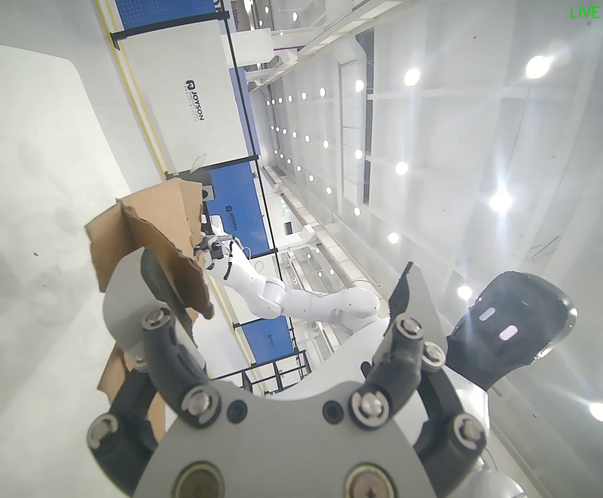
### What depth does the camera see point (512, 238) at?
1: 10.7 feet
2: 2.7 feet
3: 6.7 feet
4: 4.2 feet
1

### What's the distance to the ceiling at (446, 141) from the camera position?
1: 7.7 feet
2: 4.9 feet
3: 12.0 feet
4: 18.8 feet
3

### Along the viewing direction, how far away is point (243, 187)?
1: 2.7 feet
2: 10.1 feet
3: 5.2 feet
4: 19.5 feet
2

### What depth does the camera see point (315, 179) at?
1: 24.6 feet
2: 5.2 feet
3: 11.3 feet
1

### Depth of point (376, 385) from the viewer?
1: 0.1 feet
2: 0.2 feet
2

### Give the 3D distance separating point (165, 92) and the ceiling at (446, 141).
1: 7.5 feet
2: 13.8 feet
2

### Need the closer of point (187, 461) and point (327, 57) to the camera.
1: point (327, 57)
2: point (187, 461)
2

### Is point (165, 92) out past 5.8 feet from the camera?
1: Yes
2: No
1

